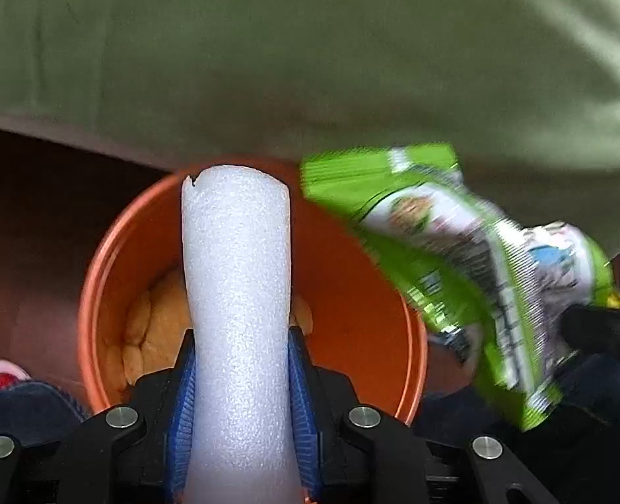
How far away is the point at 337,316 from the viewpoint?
38.3cm

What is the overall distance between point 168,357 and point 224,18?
0.953 feet

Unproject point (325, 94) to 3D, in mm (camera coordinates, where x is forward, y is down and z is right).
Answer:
(219, -89, 11)

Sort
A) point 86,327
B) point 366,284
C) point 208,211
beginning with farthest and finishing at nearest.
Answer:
point 366,284 → point 86,327 → point 208,211

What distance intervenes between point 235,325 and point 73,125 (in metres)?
0.237

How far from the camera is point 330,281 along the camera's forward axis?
37.3 centimetres

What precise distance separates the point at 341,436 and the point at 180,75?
210mm

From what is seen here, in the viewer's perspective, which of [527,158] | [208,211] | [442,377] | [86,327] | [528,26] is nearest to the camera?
[208,211]

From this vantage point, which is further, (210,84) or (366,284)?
(366,284)

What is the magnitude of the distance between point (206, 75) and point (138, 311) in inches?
9.25

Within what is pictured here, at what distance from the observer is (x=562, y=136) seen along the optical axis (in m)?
0.216

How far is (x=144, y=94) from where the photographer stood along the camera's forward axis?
222mm

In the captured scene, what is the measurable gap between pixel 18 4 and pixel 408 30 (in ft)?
0.701

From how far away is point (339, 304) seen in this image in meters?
0.377

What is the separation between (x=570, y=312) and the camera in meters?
0.134

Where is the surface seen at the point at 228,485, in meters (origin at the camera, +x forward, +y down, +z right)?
(0.084, 0.056, -0.017)

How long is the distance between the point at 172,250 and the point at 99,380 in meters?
0.178

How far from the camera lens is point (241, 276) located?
0.114 meters

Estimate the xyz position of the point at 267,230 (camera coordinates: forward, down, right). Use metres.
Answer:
(0.129, -0.007, -0.014)

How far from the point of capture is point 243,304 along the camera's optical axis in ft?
0.358

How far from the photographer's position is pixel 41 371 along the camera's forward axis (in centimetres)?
38.3

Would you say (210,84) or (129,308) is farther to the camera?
(129,308)
